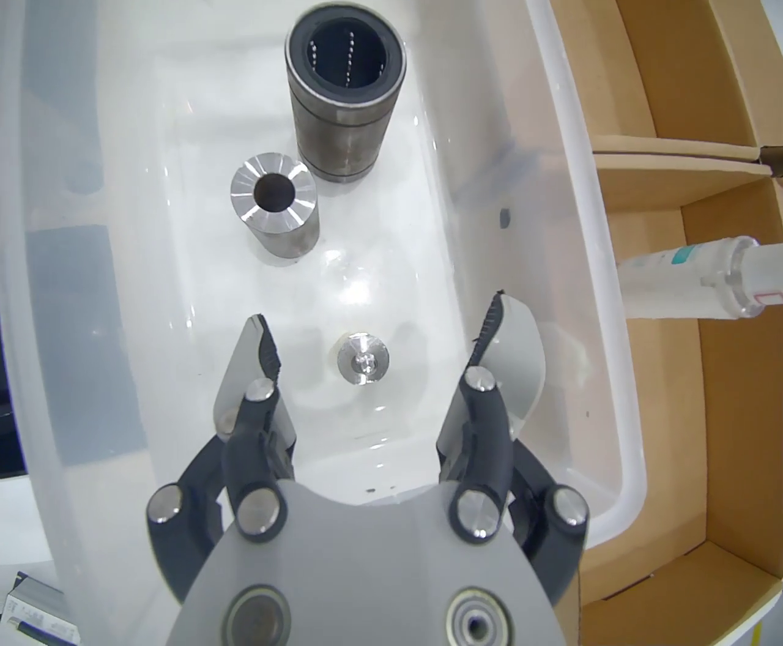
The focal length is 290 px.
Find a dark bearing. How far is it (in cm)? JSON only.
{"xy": [346, 116], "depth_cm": 12.3}
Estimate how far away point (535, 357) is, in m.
0.089
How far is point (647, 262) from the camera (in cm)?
15.9
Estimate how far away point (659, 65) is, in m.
0.214
